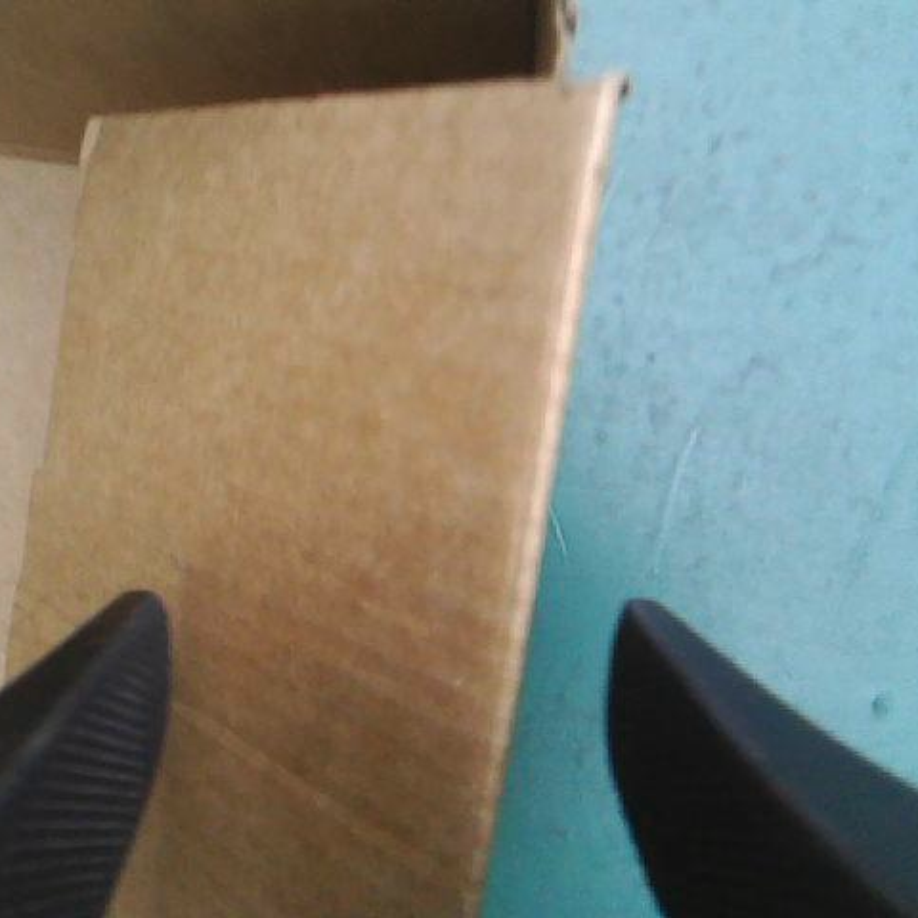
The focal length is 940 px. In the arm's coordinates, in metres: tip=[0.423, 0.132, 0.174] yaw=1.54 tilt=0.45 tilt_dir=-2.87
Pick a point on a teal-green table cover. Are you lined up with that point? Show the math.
Teal-green table cover: pixel (764, 345)
Where the gripper would land: (388, 662)
Error right in the image ~ 0.069 m
Error up in the image ~ 0.054 m
Image right, in the arm's axes = (cos(yaw), sin(yaw)) = (cos(1.54), sin(1.54)) = (0.031, 1.000)
Image up, in the arm's axes = (-sin(yaw), cos(yaw)) = (-1.000, 0.031)
Move = error right * image right + error up * image up = 0.069 * (0.031, 1.000) + 0.054 * (-1.000, 0.031) = (-0.052, 0.071) m
New position = tip + move = (0.423, 0.132) + (-0.052, 0.071) = (0.371, 0.203) m
Length of the move = sqrt((-0.052)**2 + 0.071**2) = 0.088 m
Lined up (within 0.02 m)? 0.088 >= 0.02, so no
